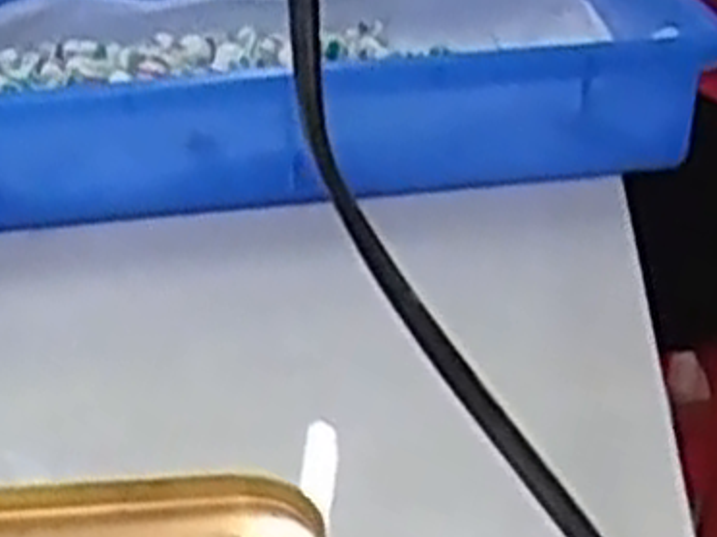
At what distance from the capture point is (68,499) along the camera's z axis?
1.113ft

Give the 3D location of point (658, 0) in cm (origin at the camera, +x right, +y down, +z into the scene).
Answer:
(13.7, -12.2, 69.5)

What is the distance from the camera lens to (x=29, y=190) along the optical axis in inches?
24.17

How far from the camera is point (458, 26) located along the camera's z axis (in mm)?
791

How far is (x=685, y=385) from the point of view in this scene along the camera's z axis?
116.6 centimetres

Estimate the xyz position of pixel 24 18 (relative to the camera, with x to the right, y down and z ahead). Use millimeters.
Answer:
(-174, -130, 783)

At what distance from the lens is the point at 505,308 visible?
1.743ft

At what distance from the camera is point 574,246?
0.579 meters

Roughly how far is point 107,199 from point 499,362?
0.202 metres

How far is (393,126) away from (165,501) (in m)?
0.315

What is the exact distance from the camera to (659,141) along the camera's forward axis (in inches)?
24.74

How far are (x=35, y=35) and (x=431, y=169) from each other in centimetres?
25.8

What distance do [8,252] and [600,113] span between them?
0.801 feet

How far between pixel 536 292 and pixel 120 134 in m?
0.180

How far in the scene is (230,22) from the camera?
77.4 cm

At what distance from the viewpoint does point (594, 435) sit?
0.470 meters

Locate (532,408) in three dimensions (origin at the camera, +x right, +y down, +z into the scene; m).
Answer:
(0.057, 0.046, 0.494)

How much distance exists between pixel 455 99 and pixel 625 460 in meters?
0.204
